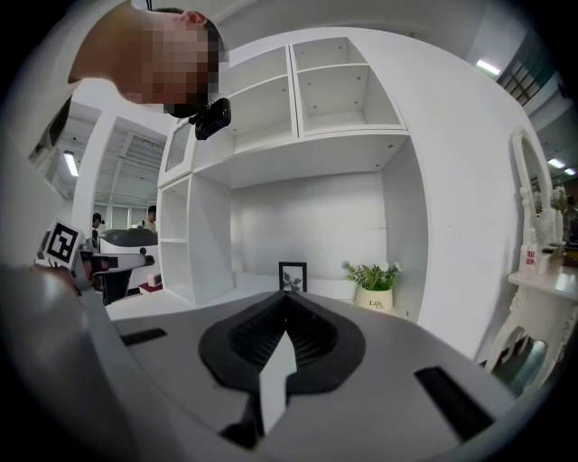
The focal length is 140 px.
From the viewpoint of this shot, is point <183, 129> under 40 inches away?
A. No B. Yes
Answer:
B
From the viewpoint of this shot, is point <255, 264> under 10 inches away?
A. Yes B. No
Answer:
B
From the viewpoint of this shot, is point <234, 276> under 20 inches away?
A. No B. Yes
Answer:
A
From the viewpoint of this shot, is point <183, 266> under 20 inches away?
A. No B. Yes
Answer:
A
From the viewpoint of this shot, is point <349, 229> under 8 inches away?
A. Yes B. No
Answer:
B
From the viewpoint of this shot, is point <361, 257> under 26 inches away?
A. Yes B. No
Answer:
A
